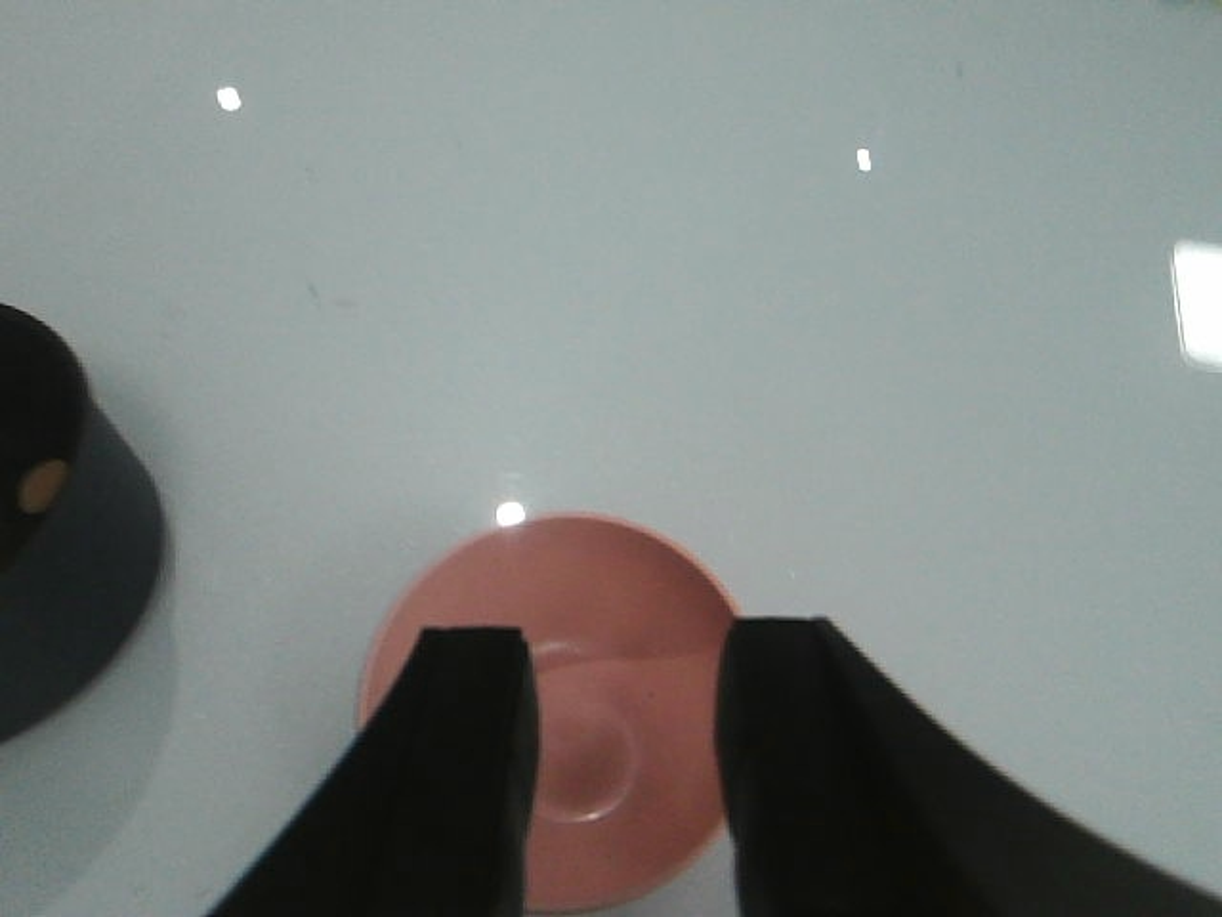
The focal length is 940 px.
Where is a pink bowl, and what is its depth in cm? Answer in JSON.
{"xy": [621, 616], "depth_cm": 37.4}
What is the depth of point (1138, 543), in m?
0.404
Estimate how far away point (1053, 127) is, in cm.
57.1
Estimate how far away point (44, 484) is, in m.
0.431
